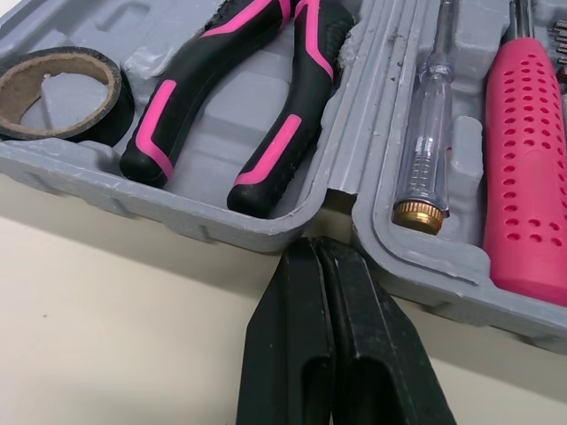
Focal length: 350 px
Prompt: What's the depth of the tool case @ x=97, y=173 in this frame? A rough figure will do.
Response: 0.09 m

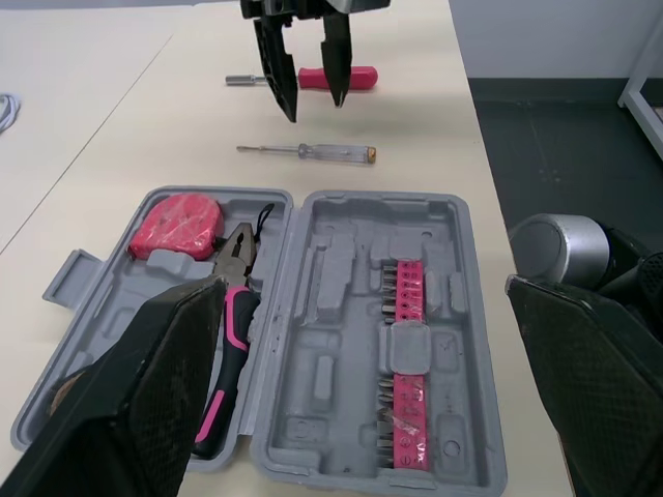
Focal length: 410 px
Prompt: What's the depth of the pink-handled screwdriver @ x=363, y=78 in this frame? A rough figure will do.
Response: 0.42 m

